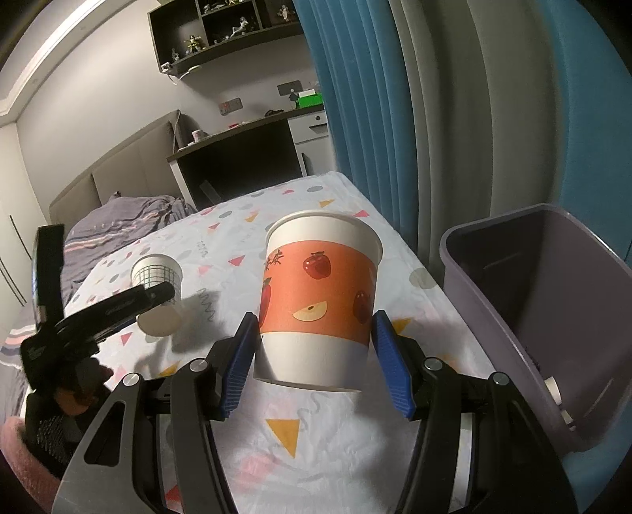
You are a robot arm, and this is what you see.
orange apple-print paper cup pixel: <318, 301>
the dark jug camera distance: dark jug not found
